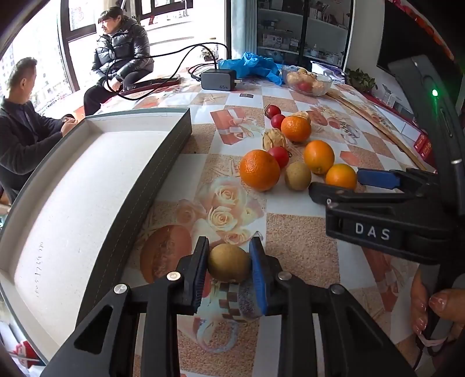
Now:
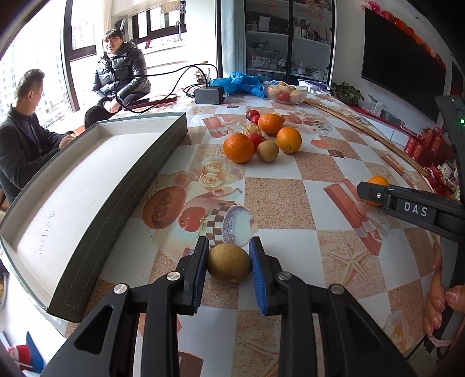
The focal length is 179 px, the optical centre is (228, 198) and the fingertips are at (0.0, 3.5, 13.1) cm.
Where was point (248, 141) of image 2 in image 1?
[272, 165]
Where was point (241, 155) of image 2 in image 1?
[264, 183]
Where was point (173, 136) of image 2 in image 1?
[174, 143]
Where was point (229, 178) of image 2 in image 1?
[247, 216]
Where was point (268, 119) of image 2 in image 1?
[294, 125]
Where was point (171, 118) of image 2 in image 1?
[171, 115]
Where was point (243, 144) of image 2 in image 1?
[267, 171]
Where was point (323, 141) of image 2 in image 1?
[352, 153]
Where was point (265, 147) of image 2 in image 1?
[295, 175]
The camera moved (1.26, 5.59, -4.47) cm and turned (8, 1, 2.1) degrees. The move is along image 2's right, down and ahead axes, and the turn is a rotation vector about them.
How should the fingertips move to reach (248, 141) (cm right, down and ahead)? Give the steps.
Same point in image 1: (272, 165)
Lens distortion: small
Corrected for the turn = (272, 165) rotated by (-8, -1, -2.1) degrees = (267, 189)
Parallax in y = 189 − 141 = 48 px
Pixels from centre = 189 − 198 = -9 px
Depth = (focal length × move down − pixels from centre × move ahead) ÷ parallax = (179 × 5.59 − (-9) × (-4.47)) ÷ 48 = (1000.61 − 40.23) ÷ 48 = 960.38 ÷ 48 = 20.0 cm
Right of the camera ≈ 2.3 cm
Down from the camera ≈ -6.6 cm
Offset = (right, down, depth) − fingertips = (2.3, -6.6, 20.0) − (0.0, 3.5, 13.1) = (2.3, -10.1, 6.9) cm
Would the fingertips close on that exact spot? no
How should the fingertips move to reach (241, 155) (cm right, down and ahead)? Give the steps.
Same point in image 1: (264, 183)
Lens distortion: small
Corrected for the turn = (264, 183) rotated by (-8, -1, -2.1) degrees = (261, 207)
Parallax in y = 207 − 155 = 52 px
Pixels from centre = 207 − 198 = 9 px
Depth = (focal length × move down − pixels from centre × move ahead) ÷ parallax = (179 × 5.59 − 9 × (-4.47)) ÷ 52 = (1000.61 − (-40.23)) ÷ 52 = 1040.84 ÷ 52 = 20.0 cm
Right of the camera ≈ 1.5 cm
Down from the camera ≈ -5.0 cm
Offset = (right, down, depth) − fingertips = (1.5, -5.0, 20.0) − (0.0, 3.5, 13.1) = (1.5, -8.5, 6.9) cm
Would the fingertips close on that exact spot? no
